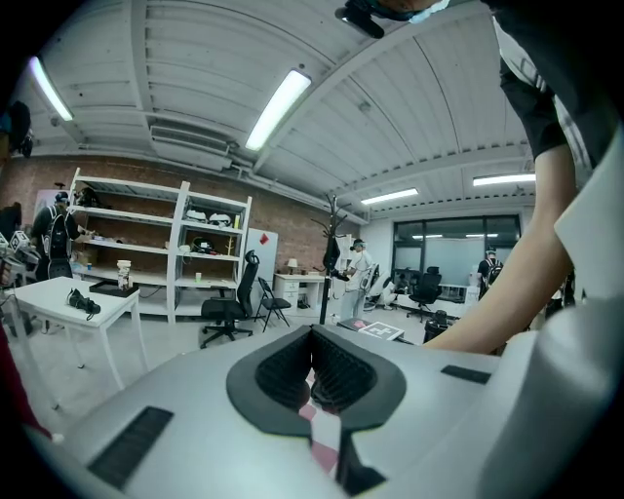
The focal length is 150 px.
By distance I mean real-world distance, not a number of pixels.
Query: Please determine how far apart point column 303, row 209 and point column 326, row 169 are.
Result: 3.8 ft
Query: Quick one: depth of point column 352, row 163?
Result: 7.7 ft
Query: How far does the camera sit from point column 230, row 252?
Result: 8.4 ft
Query: please estimate depth for point column 190, row 249
Result: 5.9 ft
Query: Which one's nearer, point column 326, row 169 or point column 187, row 350?
Result: point column 187, row 350
Query: Point column 218, row 280 from point column 190, row 249, distance?
Result: 2.2 ft
Query: What depth does the camera see point column 218, row 280 at?
Result: 7.1 ft
Query: Camera distance of point column 303, row 209?
Result: 11.6 ft
